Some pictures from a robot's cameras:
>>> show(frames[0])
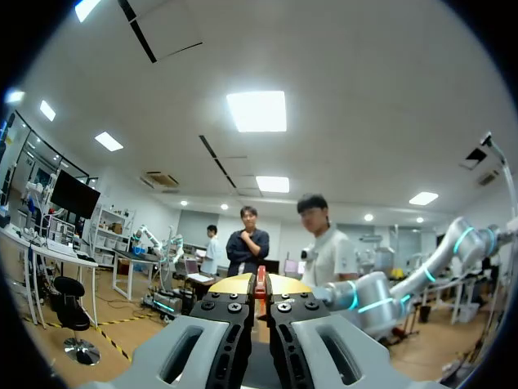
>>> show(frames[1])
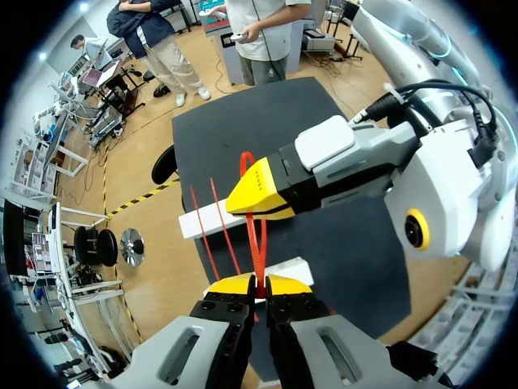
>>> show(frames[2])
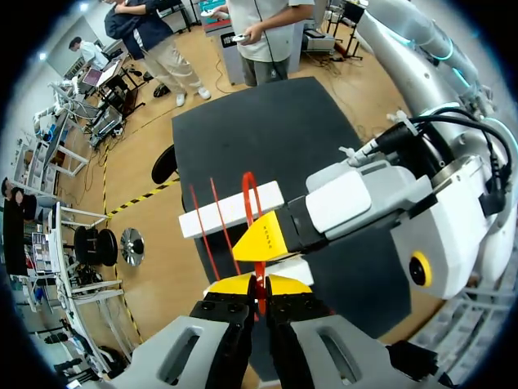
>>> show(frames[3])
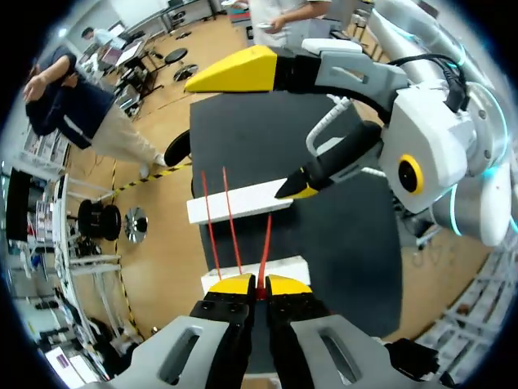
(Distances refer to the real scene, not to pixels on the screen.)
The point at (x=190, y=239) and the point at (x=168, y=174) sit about 0.63 metres from each other.
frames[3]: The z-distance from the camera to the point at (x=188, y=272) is 1.27 metres.
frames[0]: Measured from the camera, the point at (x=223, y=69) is 1.26 metres away.
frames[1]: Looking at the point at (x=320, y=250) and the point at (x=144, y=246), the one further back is the point at (x=144, y=246).
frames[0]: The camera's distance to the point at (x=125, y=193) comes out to 3.81 metres.
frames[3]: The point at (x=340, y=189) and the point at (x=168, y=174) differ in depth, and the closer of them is the point at (x=340, y=189).
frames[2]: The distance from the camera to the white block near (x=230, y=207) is 0.43 metres.
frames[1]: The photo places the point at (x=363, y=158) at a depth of 0.08 metres.
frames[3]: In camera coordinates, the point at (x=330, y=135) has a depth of 0.57 metres.
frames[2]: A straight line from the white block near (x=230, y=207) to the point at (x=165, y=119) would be 1.77 metres long.
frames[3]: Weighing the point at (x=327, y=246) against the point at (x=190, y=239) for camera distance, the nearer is the point at (x=327, y=246).
